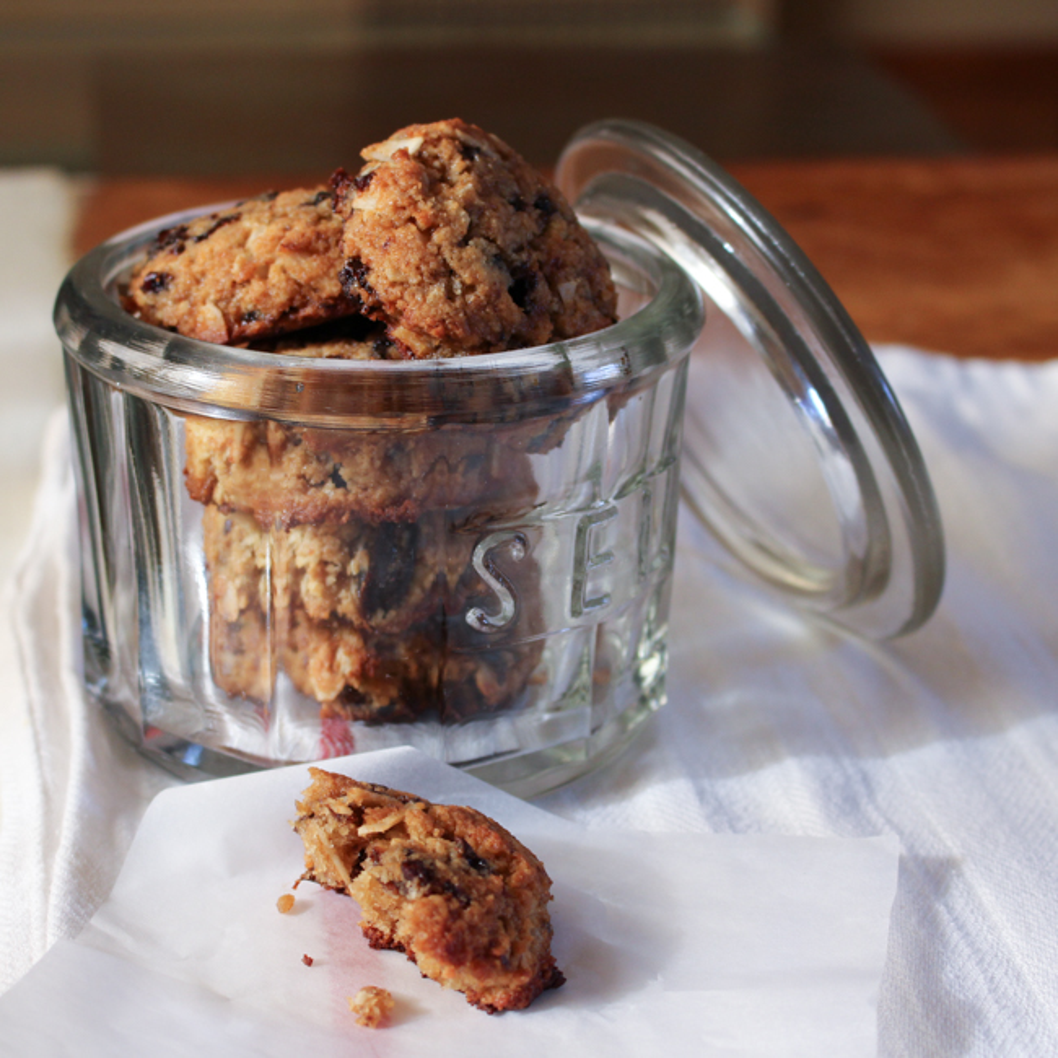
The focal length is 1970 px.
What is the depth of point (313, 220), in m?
0.361
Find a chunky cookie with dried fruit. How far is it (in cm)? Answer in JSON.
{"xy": [466, 246], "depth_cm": 34.5}
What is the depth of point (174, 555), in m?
0.369
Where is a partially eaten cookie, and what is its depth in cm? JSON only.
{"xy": [435, 886], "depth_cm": 32.3}
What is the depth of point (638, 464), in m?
0.378
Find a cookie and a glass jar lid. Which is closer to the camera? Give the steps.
Cookie: pixel (350, 471), depth ≈ 34.4 cm
Glass jar lid: pixel (777, 394), depth ≈ 42.8 cm
Depths: 34.4 < 42.8
Answer: cookie
